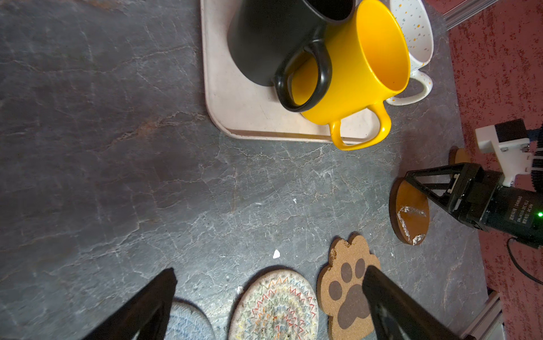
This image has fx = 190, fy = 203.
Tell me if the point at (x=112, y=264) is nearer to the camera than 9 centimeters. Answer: No
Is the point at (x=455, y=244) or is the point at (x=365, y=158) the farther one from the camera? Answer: For the point at (x=455, y=244) versus the point at (x=365, y=158), the deeper object is the point at (x=455, y=244).
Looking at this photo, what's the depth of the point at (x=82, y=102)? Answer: The range from the camera to the point at (x=82, y=102) is 14.4 centimeters.
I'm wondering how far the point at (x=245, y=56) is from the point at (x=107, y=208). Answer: The point at (x=107, y=208) and the point at (x=245, y=56) are 17.1 centimeters apart.
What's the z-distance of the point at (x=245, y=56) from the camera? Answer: The depth of the point at (x=245, y=56) is 19.0 centimeters.
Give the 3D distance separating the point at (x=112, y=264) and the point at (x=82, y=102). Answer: The segment joining the point at (x=112, y=264) and the point at (x=82, y=102) has a length of 11.5 centimeters.
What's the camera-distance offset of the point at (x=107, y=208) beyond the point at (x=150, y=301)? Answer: Relative to the camera, the point at (x=107, y=208) is deeper than the point at (x=150, y=301) by 7.0 centimeters.
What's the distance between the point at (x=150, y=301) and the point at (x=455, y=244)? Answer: The distance of the point at (x=150, y=301) from the point at (x=455, y=244) is about 58.2 centimeters.
